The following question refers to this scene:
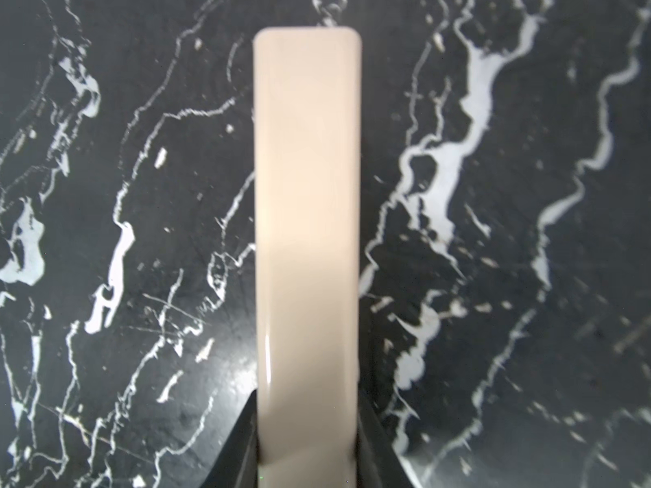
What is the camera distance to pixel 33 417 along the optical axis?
0.12 meters

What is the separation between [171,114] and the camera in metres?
0.11

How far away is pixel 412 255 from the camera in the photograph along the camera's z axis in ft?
0.32

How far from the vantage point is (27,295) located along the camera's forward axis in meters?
0.12

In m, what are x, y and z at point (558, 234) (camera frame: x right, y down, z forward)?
(0.073, -0.003, 0.090)

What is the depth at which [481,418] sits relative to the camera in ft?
0.31

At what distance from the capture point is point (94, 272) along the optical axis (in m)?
0.12

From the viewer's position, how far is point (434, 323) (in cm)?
9.6

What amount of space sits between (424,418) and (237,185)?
10.5cm

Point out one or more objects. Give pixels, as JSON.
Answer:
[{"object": "beige pruning pliers", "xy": [307, 190]}]

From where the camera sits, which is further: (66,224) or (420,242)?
(66,224)

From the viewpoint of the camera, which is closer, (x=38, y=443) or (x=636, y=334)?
(x=636, y=334)

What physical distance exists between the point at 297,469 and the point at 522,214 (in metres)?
0.10

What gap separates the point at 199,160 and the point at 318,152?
0.07m

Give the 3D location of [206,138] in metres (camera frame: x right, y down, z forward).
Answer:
(-0.049, -0.040, 0.109)

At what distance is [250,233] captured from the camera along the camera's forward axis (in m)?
0.11

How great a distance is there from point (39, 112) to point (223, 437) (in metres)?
0.16

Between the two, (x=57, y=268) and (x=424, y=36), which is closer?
(x=424, y=36)
